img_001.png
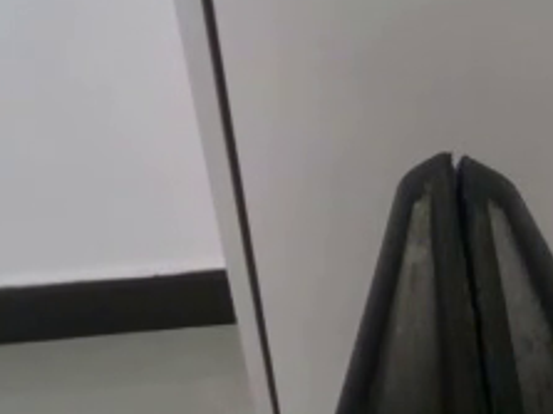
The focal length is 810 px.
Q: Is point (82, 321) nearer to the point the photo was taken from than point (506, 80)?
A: No.
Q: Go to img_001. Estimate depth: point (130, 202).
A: 76.2 centimeters.
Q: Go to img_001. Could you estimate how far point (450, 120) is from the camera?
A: 33.1 centimeters.
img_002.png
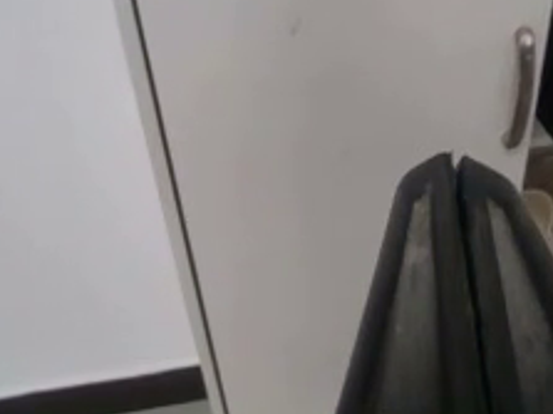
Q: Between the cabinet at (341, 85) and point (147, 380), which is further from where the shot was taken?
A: Point (147, 380).
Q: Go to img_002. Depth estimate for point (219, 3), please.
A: 47.5 centimeters.
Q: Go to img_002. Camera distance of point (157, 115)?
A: 51.4 centimeters.
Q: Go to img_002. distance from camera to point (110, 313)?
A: 110.1 centimeters.
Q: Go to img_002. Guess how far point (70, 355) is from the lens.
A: 114.7 centimeters.
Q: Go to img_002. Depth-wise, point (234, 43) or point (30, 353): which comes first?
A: Point (234, 43).
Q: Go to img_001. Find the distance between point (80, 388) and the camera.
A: 81.7 centimeters.
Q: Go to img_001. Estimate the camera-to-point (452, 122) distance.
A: 33.2 centimeters.
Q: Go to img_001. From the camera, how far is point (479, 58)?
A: 31.1 centimeters.
